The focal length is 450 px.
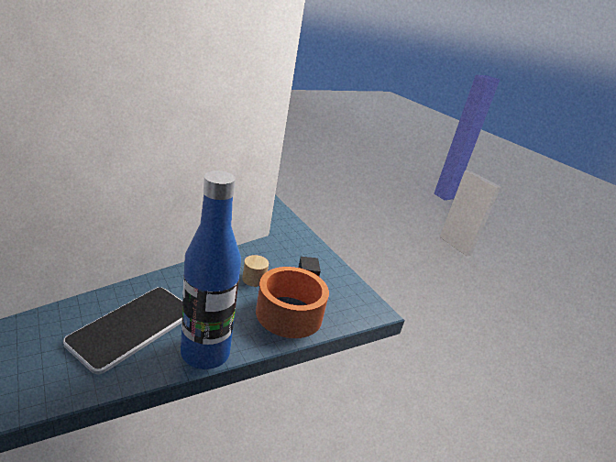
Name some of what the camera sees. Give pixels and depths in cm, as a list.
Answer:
- cylinder [254, 269]: 64.6 cm
- bottle [211, 278]: 44.5 cm
- phone [125, 330]: 52.6 cm

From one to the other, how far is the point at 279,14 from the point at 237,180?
23.9cm

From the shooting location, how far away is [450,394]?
1716mm

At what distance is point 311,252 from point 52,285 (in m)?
0.405

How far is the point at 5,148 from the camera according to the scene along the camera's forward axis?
1.419 feet

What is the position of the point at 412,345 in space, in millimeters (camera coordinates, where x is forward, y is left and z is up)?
(1913, -431, -478)

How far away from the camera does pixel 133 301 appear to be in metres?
0.572

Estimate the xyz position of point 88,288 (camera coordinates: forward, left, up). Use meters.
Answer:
(0.581, 0.299, -0.078)

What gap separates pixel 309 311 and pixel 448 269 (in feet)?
6.850

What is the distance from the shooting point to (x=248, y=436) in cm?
139.1

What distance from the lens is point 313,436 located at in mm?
1440

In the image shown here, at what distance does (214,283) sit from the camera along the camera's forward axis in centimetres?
45.0

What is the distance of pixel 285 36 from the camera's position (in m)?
0.618

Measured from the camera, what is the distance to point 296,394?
157.0 centimetres
